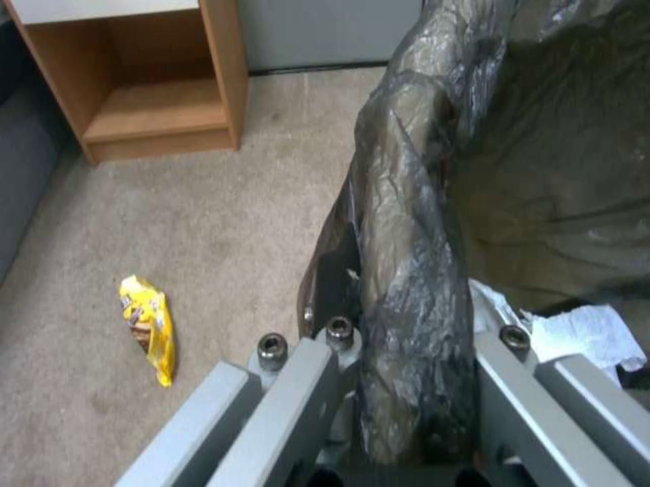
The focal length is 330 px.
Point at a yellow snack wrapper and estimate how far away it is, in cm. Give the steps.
Pixel: (145, 310)
Endpoints: (133, 335), (172, 325)
Apparent span = √((172 − 133)² + (335 − 325)²) = 40 px
True span ≈ 7.6 cm
Distance from the camera = focal length × true span ÷ apparent span = 330 × 7.6 ÷ 40 = 62.7 cm
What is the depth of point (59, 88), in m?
0.768
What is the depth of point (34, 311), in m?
0.652
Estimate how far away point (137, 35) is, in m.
0.992
